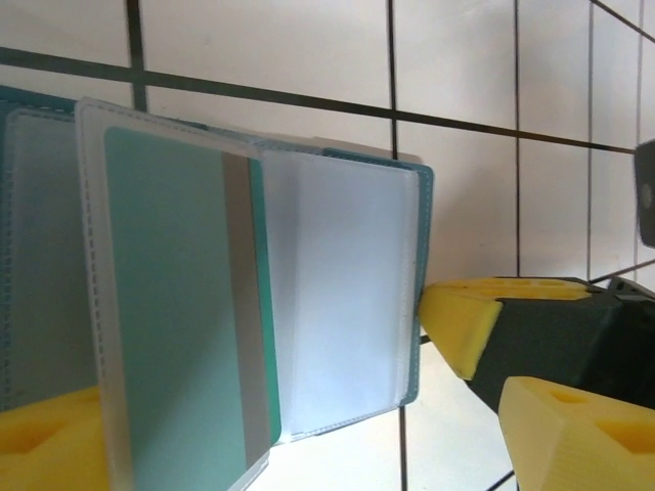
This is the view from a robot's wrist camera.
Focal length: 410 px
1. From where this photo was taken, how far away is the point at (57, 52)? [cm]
9.9cm
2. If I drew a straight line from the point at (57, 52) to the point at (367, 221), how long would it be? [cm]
10.6cm
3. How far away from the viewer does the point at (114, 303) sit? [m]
0.069m
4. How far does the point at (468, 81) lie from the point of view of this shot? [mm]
198mm
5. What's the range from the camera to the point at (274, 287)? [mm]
130mm
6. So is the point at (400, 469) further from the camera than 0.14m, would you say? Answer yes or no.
yes
